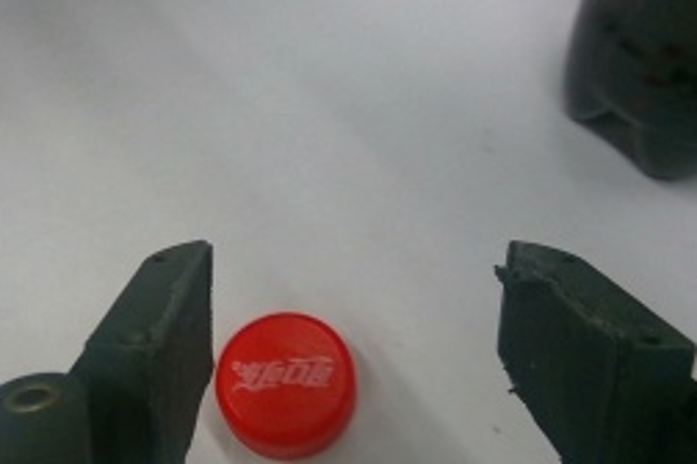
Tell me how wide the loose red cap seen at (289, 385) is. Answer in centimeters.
2.8 centimeters.
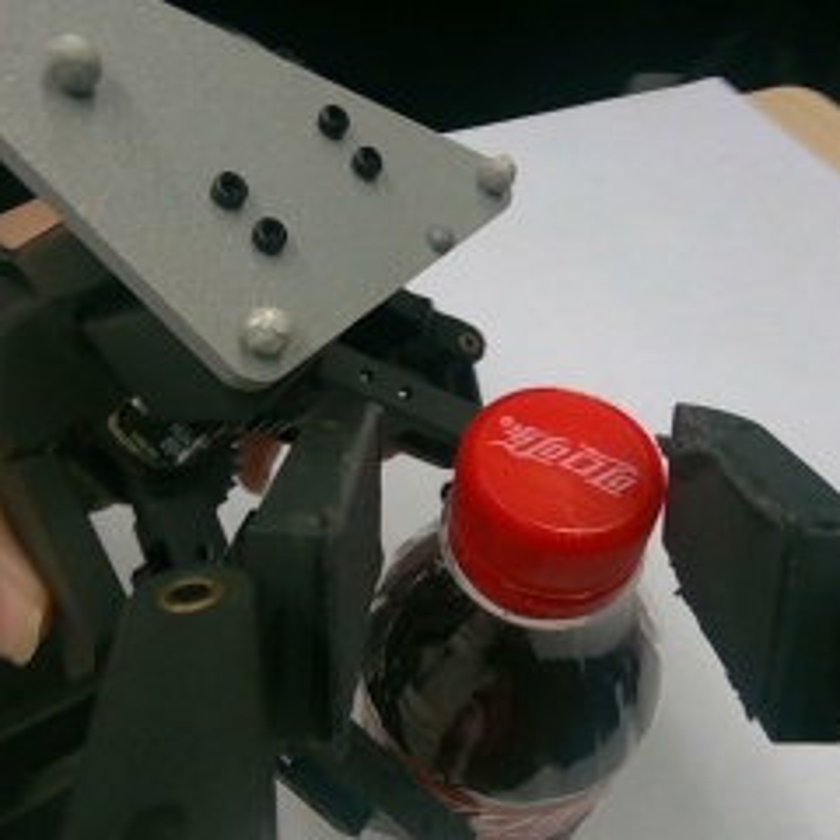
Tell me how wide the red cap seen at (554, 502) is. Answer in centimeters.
2.8 centimeters.
